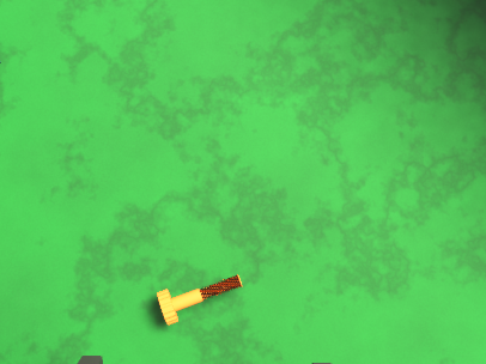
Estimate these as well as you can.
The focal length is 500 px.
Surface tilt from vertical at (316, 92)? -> roughly 90 degrees
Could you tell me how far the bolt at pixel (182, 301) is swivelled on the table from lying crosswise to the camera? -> roughly 20 degrees
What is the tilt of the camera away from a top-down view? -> roughly 11 degrees
